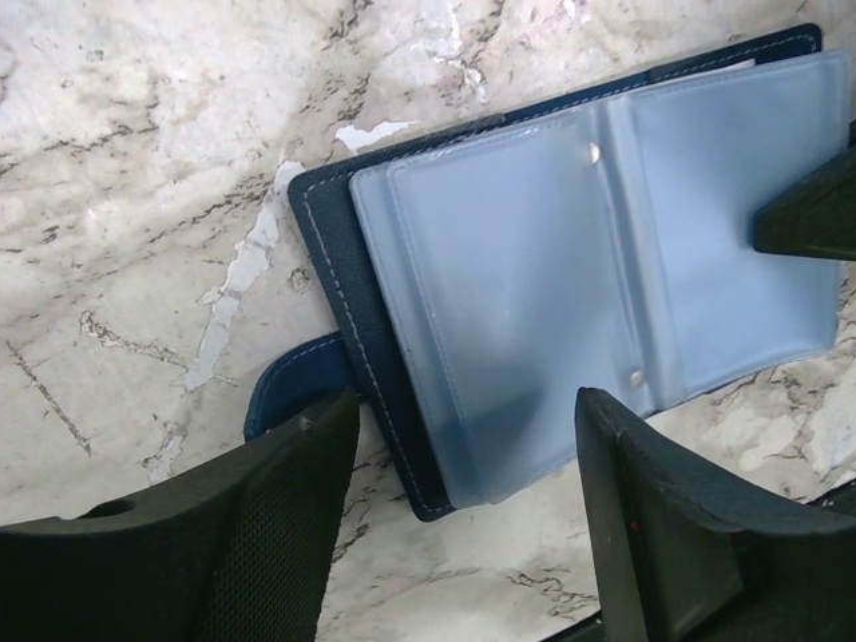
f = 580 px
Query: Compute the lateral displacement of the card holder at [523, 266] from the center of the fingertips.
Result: Right 1.5 cm.
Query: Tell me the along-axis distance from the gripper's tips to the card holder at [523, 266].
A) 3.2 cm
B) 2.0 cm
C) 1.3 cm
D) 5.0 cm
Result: A) 3.2 cm
